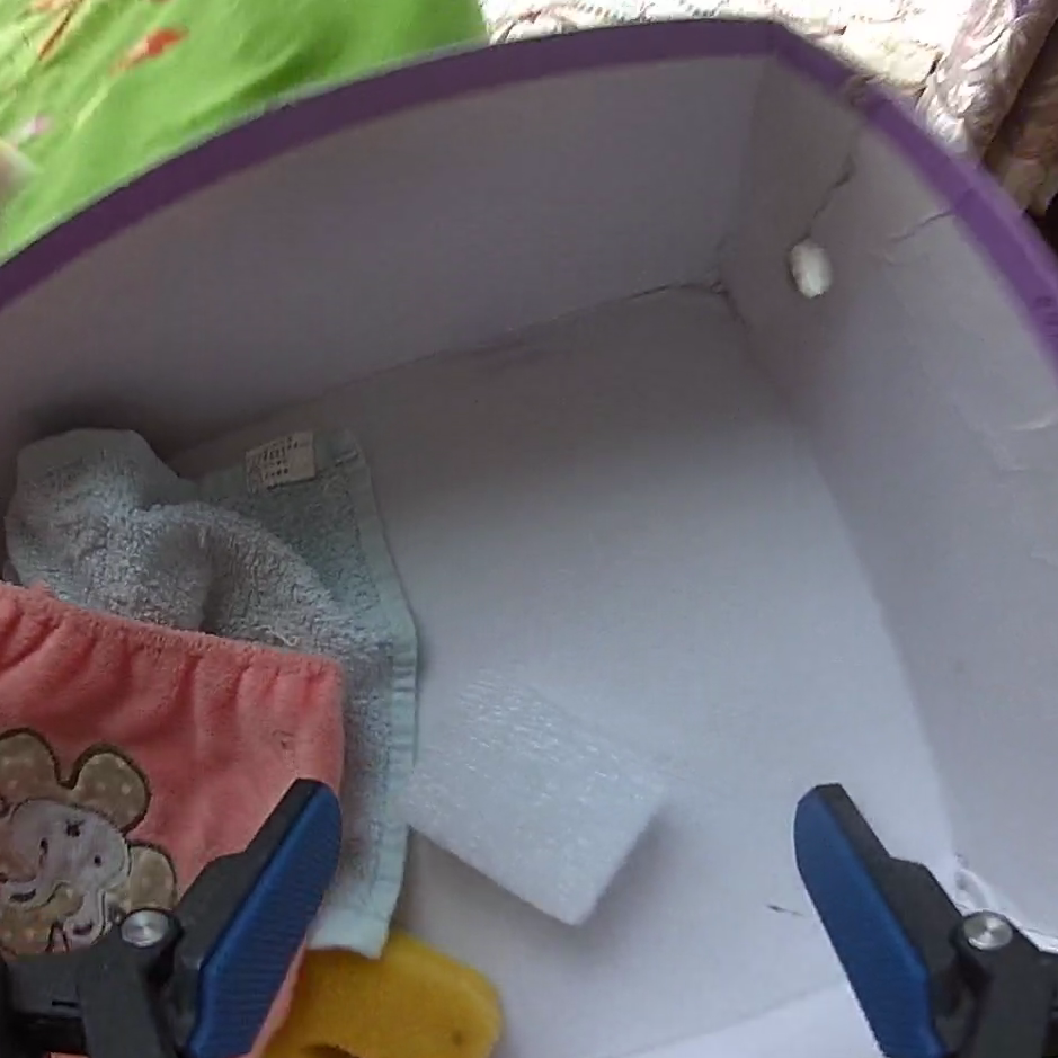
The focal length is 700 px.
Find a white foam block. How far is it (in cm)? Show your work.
Pixel: (524, 791)
Opposite edges: (479, 871), (573, 717)
Apparent size = √((573 - 479)² + (871 - 717)²) = 180 px
Physical size ≈ 5.0 cm
Distance = focal length · physical size / apparent size = 700 · 5.0 / 180 = 19.4 cm
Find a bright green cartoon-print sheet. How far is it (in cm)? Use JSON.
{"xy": [136, 94], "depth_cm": 15.5}
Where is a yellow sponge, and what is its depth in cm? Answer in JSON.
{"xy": [392, 1040], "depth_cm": 15.6}
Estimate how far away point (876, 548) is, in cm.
20.3
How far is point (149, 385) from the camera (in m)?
0.191
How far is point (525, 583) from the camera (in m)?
0.215
